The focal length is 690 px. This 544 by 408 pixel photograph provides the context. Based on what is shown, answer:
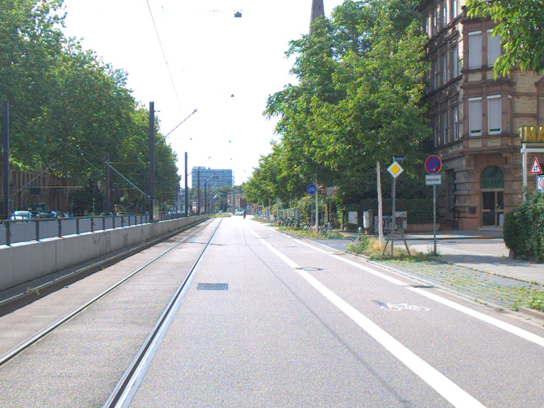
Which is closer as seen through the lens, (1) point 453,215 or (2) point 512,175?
(2) point 512,175

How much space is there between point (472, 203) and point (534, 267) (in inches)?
1002

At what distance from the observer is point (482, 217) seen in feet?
137

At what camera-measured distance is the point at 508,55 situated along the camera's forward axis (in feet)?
28.5

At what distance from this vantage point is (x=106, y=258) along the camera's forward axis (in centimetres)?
2033

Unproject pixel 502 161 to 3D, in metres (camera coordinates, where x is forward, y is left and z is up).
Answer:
(41.53, -13.74, 2.39)

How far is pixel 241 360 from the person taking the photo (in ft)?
23.0

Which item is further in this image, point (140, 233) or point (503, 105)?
point (503, 105)

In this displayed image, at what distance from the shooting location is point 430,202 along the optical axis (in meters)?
42.9

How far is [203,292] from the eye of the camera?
42.7ft

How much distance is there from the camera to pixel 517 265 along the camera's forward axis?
18.5m

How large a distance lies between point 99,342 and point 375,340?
3288mm

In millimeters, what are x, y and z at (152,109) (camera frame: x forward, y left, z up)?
(37506, 6539, 4918)

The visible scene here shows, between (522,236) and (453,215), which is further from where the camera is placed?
(453,215)

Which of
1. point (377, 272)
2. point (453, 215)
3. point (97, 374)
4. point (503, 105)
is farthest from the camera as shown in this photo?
point (453, 215)

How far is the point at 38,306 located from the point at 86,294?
1.62 metres

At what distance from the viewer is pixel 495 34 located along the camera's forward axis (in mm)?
10145

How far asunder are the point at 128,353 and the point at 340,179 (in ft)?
120

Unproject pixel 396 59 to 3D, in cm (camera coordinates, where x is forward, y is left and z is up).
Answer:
(2467, -441, 490)

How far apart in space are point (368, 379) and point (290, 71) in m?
46.2

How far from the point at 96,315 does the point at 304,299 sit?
390cm

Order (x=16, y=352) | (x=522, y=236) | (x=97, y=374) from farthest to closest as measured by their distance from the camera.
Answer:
(x=522, y=236) > (x=16, y=352) > (x=97, y=374)

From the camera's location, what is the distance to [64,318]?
979 cm
